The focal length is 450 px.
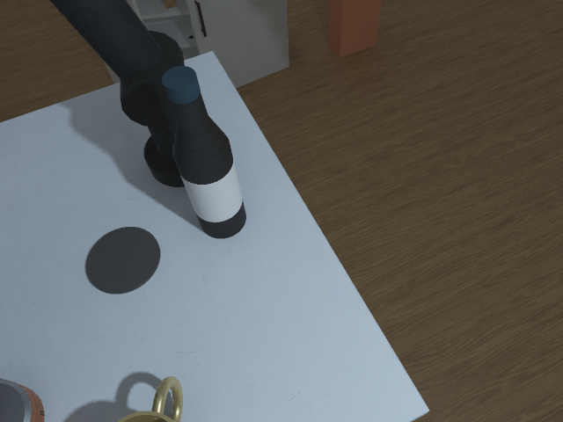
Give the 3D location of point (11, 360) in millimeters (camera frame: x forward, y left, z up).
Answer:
(501, 297, -165)

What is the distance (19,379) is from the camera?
490 mm

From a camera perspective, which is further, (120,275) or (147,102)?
(120,275)

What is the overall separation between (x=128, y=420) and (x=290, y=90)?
1755 millimetres

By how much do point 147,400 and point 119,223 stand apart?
0.23 m

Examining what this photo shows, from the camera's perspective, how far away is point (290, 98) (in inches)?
76.86

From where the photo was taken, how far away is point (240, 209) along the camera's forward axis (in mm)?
549

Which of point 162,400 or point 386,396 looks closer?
point 162,400

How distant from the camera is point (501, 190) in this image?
5.365 feet

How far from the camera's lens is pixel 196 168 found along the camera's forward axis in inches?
17.82

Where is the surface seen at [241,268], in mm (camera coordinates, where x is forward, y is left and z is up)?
(546, 48, -69)

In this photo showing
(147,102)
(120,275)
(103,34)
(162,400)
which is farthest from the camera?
(120,275)

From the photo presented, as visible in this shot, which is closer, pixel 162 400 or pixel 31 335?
pixel 162 400

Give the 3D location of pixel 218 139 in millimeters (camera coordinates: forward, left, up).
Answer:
(450, 62, 71)

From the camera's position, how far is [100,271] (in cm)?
55.1

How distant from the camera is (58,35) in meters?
2.29

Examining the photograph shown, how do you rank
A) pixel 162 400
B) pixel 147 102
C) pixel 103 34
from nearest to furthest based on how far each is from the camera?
pixel 162 400 < pixel 103 34 < pixel 147 102

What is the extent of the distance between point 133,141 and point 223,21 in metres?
1.22

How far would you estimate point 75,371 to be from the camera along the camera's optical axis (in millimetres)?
491

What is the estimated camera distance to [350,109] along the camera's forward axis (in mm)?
1895

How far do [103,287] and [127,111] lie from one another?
209 millimetres

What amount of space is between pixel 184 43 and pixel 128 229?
1.55 metres

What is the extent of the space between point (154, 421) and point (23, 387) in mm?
162
